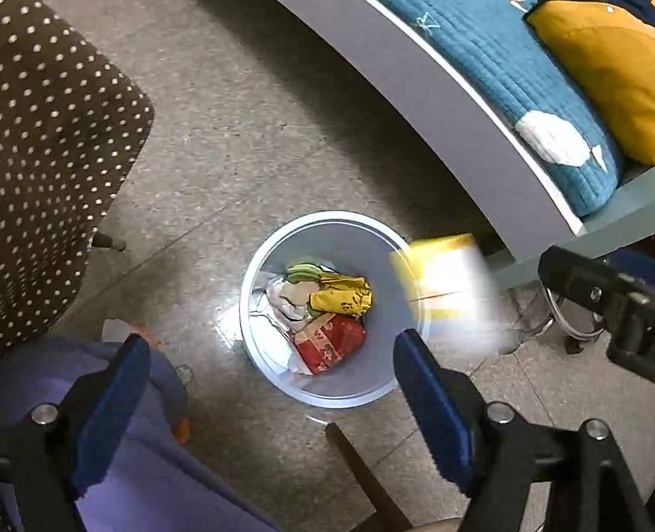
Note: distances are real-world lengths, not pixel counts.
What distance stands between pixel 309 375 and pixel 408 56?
0.519 meters

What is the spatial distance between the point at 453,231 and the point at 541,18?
504 millimetres

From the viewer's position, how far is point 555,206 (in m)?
0.393

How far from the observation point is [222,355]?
0.654 m

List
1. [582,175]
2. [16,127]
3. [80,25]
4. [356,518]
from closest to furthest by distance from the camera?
[16,127], [582,175], [356,518], [80,25]

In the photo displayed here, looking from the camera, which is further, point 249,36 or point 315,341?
point 249,36

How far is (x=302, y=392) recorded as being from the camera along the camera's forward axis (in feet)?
1.389

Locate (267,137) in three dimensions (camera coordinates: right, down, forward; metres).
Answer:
(-0.126, -0.276, 0.764)

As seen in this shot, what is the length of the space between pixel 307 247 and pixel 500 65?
37.8 centimetres

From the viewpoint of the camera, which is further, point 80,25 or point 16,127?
point 80,25

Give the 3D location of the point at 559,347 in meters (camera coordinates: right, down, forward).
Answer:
(0.607, 0.217, 0.820)

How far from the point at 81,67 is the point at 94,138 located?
0.177 feet

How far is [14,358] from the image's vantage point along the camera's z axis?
0.617 ft

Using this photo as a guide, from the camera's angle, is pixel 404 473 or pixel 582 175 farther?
pixel 404 473

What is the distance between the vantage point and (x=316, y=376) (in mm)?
630

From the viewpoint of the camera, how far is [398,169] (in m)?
0.813

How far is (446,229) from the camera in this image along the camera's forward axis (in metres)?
0.807

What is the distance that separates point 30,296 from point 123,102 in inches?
6.09

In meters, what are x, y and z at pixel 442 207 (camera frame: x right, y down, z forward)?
(0.262, -0.128, 0.816)

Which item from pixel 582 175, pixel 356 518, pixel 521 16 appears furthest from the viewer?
pixel 356 518

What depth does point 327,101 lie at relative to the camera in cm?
81.6

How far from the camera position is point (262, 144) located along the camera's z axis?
75.9 cm

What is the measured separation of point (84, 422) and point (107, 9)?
1191mm
